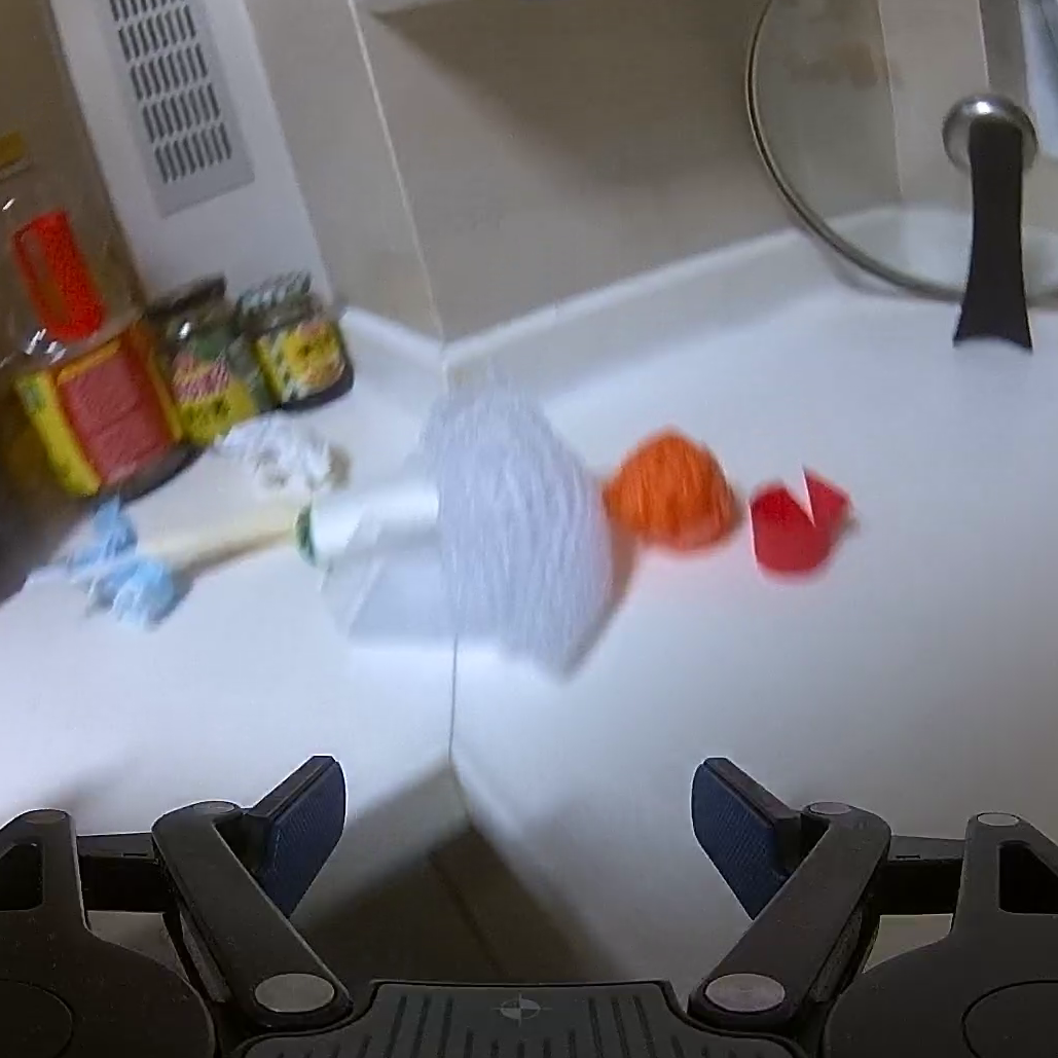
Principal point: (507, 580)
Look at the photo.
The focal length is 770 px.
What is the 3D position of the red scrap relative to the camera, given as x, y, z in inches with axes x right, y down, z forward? (4.5, -1.0, 11.5)
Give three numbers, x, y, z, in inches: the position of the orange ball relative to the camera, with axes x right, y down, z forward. (2.5, -1.5, 12.0)
